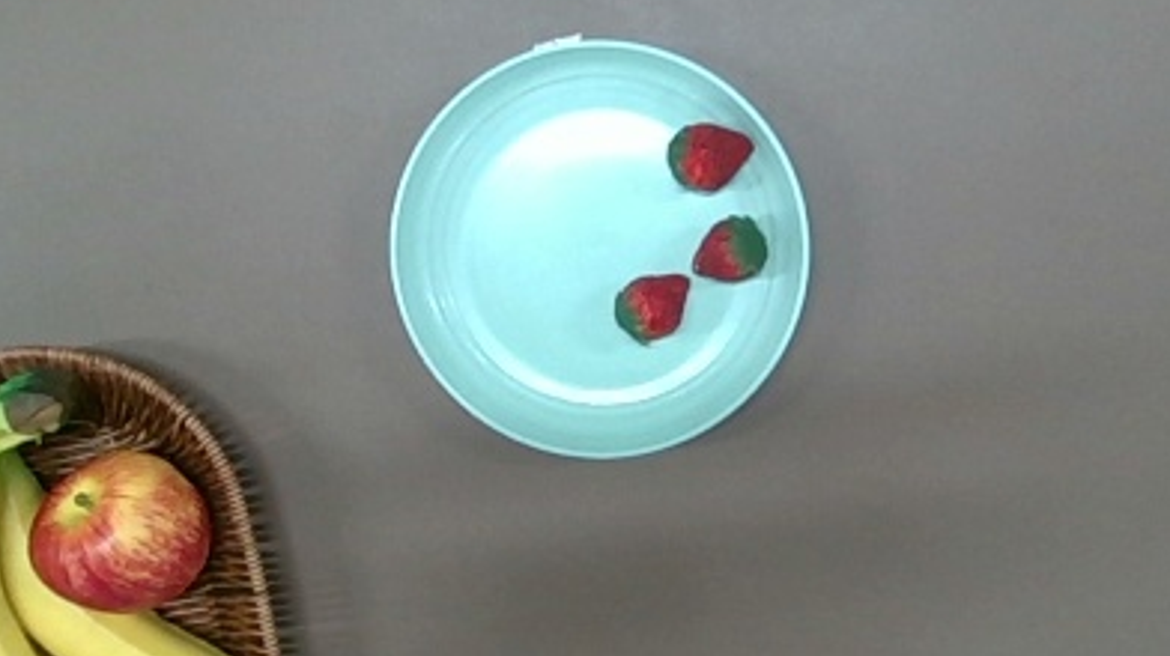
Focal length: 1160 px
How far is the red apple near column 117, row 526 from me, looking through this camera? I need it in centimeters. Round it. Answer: 52
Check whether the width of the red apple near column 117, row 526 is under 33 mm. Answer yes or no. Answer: no
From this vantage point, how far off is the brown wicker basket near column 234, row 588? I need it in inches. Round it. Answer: 23
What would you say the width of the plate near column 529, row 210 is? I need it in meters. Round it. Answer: 0.20
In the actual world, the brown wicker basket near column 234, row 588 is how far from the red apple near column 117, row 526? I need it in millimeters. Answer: 80
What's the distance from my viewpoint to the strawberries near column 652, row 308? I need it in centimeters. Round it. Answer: 54
